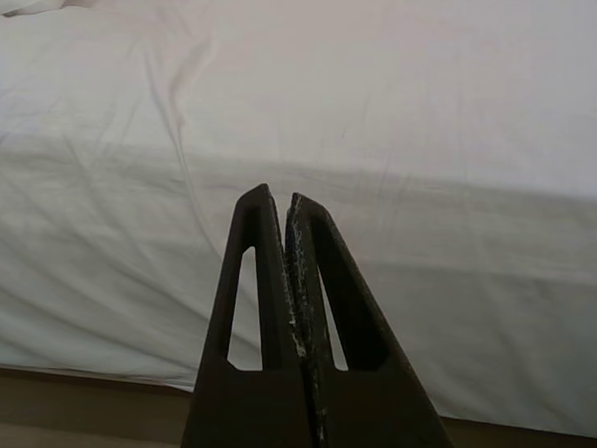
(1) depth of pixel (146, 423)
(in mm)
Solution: 750 mm
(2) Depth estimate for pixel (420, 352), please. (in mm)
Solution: 404 mm
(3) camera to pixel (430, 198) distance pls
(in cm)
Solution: 33.9 cm
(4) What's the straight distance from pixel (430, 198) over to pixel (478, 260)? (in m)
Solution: 0.056 m
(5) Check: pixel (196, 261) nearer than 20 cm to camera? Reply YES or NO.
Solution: NO
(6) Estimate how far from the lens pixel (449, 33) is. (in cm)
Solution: 43.2 cm
